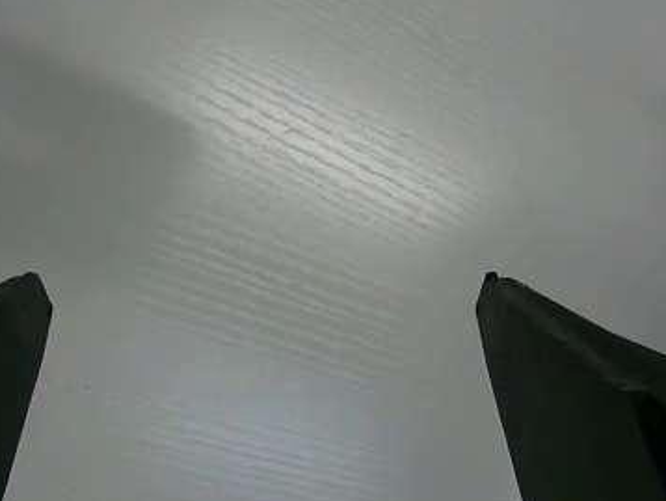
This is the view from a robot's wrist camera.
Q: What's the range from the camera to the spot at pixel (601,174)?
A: Its depth is about 330 millimeters.
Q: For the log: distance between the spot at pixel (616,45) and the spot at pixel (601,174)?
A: Just about 56 millimeters.
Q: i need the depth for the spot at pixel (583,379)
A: Its depth is about 98 millimeters.
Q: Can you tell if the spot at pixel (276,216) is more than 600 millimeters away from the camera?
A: No.
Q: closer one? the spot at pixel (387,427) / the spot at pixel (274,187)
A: Closer: the spot at pixel (274,187)
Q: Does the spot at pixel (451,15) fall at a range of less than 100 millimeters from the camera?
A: No.
